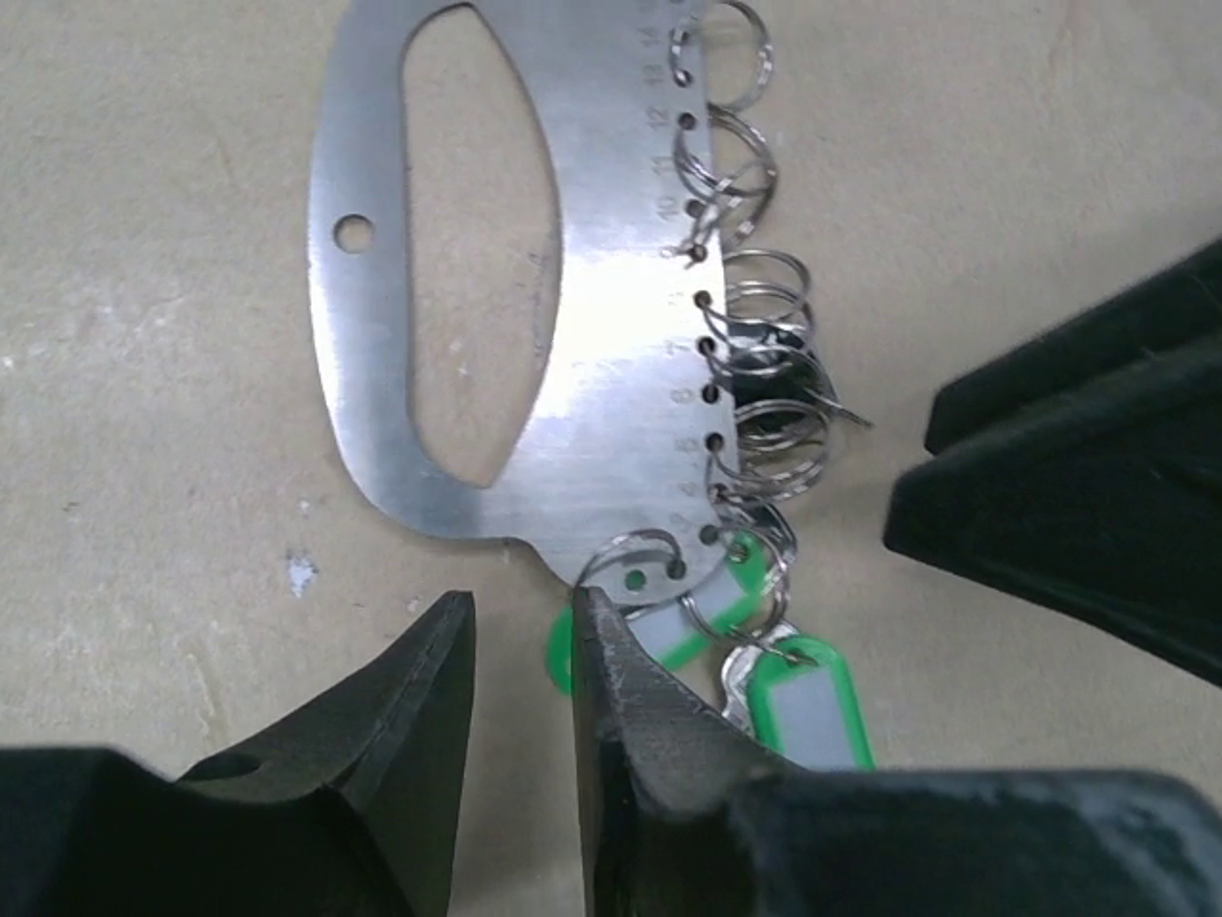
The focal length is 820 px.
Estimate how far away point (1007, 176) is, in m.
0.191
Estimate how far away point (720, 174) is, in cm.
17.9
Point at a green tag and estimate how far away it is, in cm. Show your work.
Position in the image: (800, 696)
Edges: (754, 722), (855, 696)
Apparent size = √((855 - 754)² + (722 - 696)²) = 104 px
Physical size ≈ 2.2 cm
Distance from the camera = focal length × physical size / apparent size = 820 × 2.2 / 104 = 17.3 cm
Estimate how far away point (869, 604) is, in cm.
17.3
